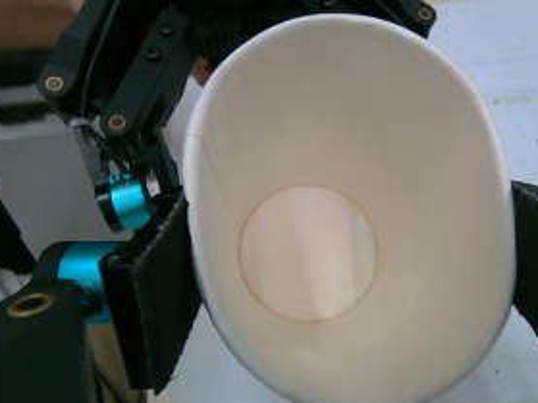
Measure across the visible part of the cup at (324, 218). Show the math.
True size ≈ 7.4 cm
Endpoints: (193, 237), (510, 193)
Size in pixels = √((510 − 193)² + (237 − 193)²) = 320 px
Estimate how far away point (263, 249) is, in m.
0.161
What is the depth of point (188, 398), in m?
0.228
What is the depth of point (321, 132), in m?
0.137
